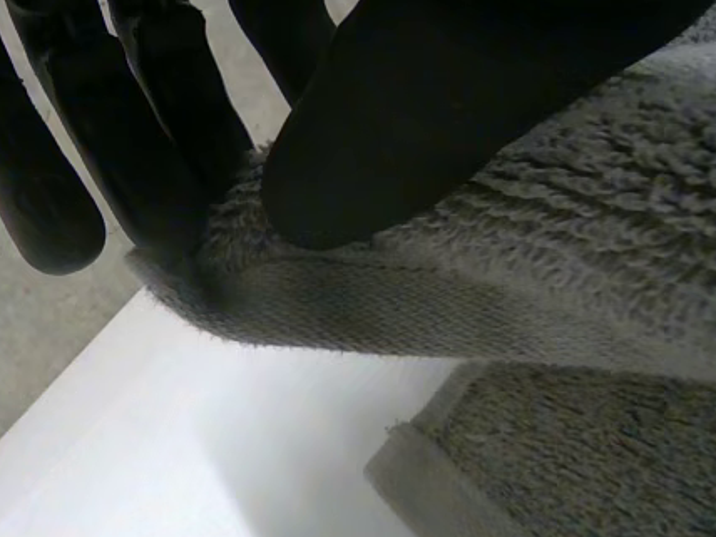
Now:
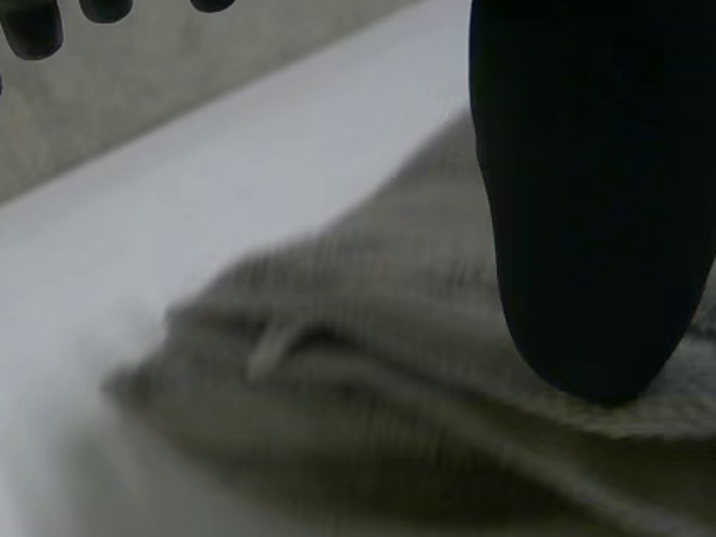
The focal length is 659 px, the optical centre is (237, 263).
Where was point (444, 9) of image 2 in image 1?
out of view
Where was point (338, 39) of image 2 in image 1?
out of view
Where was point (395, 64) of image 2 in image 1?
out of view
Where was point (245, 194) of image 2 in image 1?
out of view
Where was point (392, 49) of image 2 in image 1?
out of view
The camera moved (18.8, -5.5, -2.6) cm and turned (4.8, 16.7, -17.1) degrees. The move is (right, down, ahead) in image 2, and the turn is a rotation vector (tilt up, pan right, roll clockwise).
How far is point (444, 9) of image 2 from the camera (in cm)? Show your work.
In image 1: out of view, so can't triangulate
Estimated depth ≈ 73.8 cm
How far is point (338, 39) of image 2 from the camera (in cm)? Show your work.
In image 1: out of view, so can't triangulate
Estimated depth ≈ 77.9 cm
